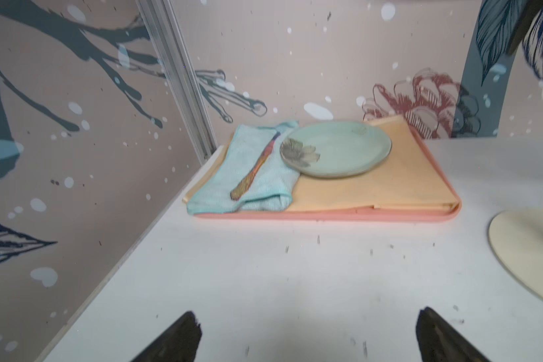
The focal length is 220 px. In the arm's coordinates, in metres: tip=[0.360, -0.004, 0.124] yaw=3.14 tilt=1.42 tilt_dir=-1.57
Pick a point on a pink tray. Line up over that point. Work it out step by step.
Pink tray: pixel (331, 216)
Spot straight below the gripper: below the picture
Offset right in the picture ≈ 0.030 m
Offset up in the picture ≈ 0.178 m
Picture right, in the arm's axes = (cos(yaw), sin(yaw)) = (cos(3.14), sin(3.14)) = (-1.000, 0.002)
Picture up, in the arm's axes = (-sin(yaw), cos(yaw)) = (-0.002, -1.000)
Move = offset right × picture right + offset up × picture up = 0.030 × (-1.000, 0.002) + 0.178 × (-0.002, -1.000) = (-0.030, -0.178) m
Goal = tip + move = (0.360, -0.004) + (-0.030, -0.178) = (0.330, -0.182) m
Distance to move = √((-0.030)² + (-0.178)²) = 0.181 m
Already lined up (within 0.02 m)? 0.181 ≥ 0.02, so no
